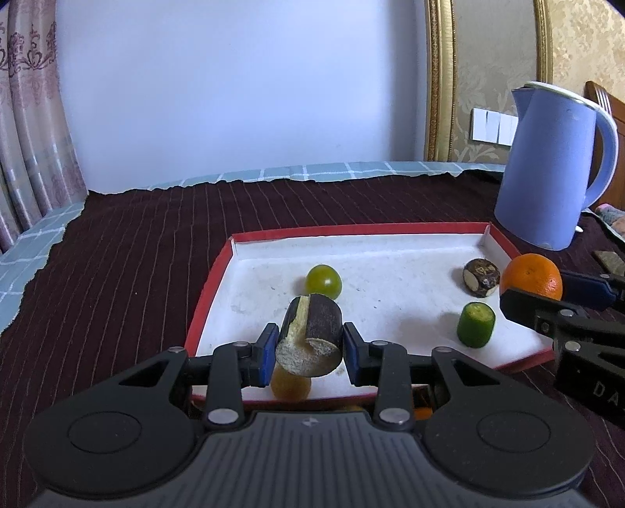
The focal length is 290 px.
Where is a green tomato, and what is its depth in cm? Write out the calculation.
Location: (322, 279)
Edge pixels: (306, 277), (342, 284)
Size in the image = sqrt((342 - 306)^2 + (284 - 277)^2) = 37 px
True size: about 3.2 cm
Distance = focal length * true size / size in the image = 290 * 3.2 / 37 = 25.1 cm
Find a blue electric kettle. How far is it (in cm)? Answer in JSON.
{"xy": [543, 193], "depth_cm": 29.7}
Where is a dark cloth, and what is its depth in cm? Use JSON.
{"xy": [113, 297], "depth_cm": 28.6}
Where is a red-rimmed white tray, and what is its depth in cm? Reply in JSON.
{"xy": [404, 293], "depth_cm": 27.2}
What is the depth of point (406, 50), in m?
0.620
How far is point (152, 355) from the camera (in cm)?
22.5
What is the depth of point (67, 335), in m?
0.234
